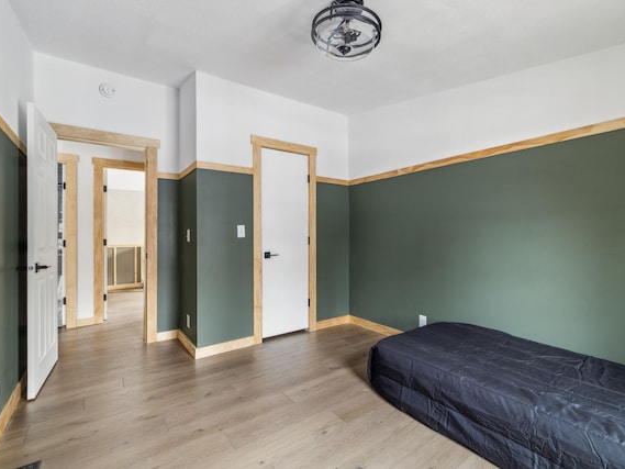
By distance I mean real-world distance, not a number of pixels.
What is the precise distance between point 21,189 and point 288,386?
98.8 inches

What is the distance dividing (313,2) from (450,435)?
279 cm

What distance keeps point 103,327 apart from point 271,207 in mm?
2656

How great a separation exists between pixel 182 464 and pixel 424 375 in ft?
4.84

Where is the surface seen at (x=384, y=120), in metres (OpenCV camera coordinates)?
(0.85, -1.35, 3.76)

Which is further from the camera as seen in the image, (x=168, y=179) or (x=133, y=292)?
(x=133, y=292)

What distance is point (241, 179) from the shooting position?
130 inches

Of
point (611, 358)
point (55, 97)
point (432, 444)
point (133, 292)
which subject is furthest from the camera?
point (133, 292)

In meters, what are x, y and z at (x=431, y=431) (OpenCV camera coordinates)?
(0.72, 1.20, 1.95)

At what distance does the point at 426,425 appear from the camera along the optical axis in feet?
6.54

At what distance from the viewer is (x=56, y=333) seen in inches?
112

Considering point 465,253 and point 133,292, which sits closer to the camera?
point 465,253

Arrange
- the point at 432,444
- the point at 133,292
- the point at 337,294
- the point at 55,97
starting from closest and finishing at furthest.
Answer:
the point at 432,444 < the point at 55,97 < the point at 337,294 < the point at 133,292

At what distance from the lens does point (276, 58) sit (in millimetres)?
2749

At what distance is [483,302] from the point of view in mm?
2903

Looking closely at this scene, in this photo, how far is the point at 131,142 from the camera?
3.22m

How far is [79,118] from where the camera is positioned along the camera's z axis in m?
2.98

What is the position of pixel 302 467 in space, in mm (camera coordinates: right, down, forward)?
(-52, 1194, 1627)

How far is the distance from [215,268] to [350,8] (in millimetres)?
2416

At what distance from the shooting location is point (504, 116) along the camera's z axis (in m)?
2.80

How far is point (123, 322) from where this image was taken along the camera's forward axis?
166 inches

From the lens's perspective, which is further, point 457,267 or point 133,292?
point 133,292

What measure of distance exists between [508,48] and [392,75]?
3.03 feet
